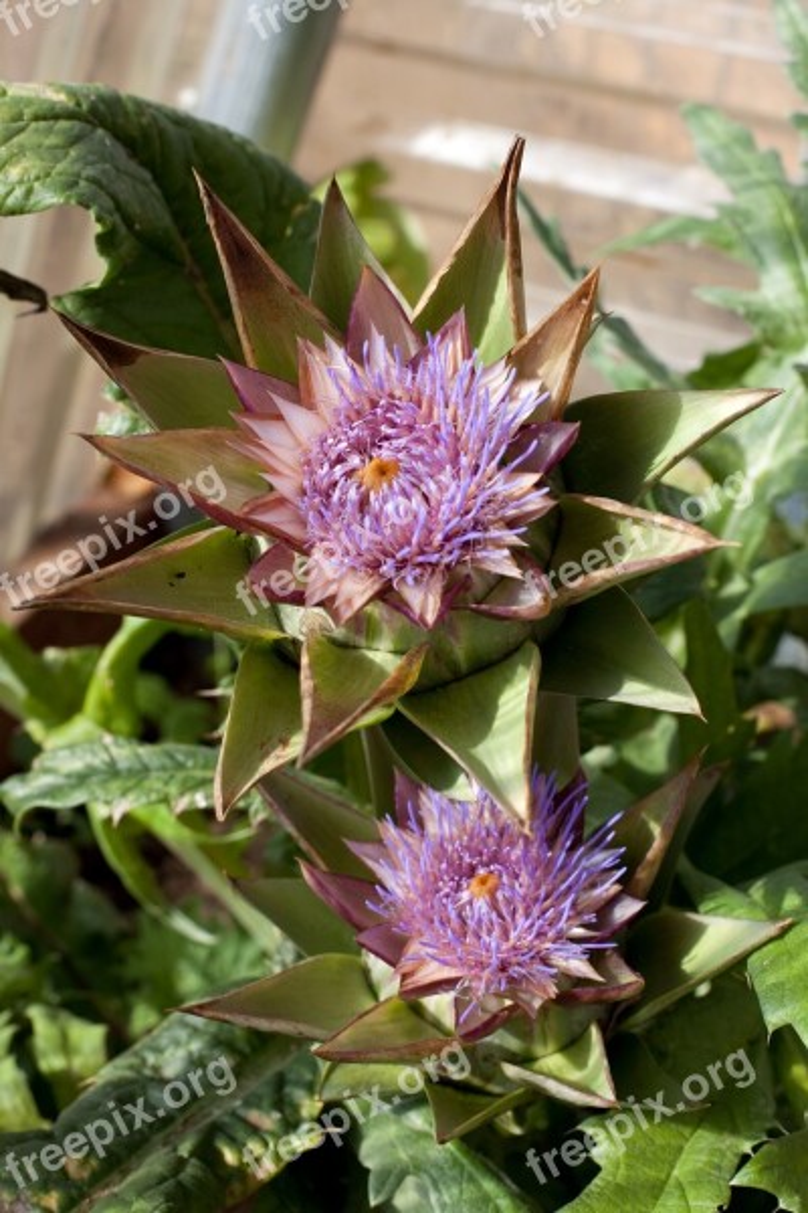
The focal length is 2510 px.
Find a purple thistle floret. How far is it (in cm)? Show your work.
Location: (398, 465)
Edges: (229, 368), (544, 595)
Size in pixels = √((544 - 229)² + (595 - 368)²) = 388 px
True size ≈ 8.0 cm
Distance = focal length · true size / size in pixels = 2510 · 8.0 / 388 = 51.8 cm
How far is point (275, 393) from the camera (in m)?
0.533
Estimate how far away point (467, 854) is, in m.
0.563
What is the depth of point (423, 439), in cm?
51.9
